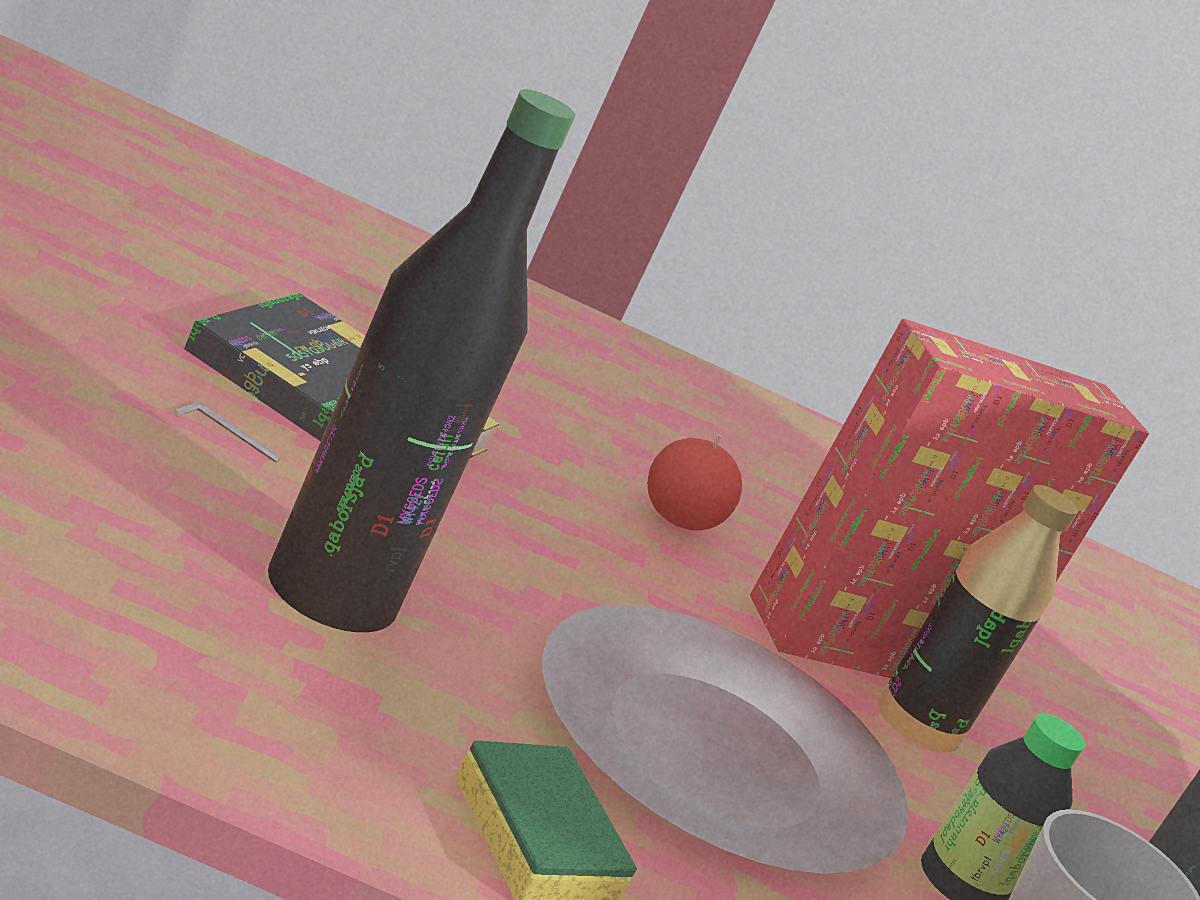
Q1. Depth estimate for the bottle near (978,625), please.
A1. 116.2 centimetres from the camera.

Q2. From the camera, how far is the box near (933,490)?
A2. Around 118.6 centimetres.

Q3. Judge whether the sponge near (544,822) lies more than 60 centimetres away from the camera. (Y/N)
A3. Y

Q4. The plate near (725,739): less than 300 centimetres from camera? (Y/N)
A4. Y

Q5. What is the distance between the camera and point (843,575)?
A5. The camera is 120.5 centimetres from point (843,575).

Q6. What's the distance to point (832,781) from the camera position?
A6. Around 110.4 centimetres.

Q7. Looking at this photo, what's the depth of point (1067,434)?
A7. Depth: 118.7 centimetres.

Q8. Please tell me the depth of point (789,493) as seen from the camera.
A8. Looks like 145.1 centimetres.

